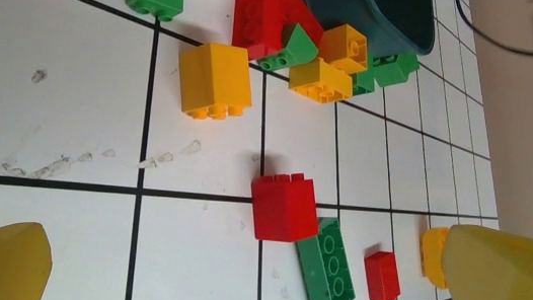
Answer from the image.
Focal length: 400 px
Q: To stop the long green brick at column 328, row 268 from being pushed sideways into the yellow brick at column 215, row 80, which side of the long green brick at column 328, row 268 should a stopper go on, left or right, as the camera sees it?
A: left
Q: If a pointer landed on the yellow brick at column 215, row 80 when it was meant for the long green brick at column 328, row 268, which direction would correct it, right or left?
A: right
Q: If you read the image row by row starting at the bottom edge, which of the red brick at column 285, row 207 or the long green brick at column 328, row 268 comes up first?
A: the long green brick
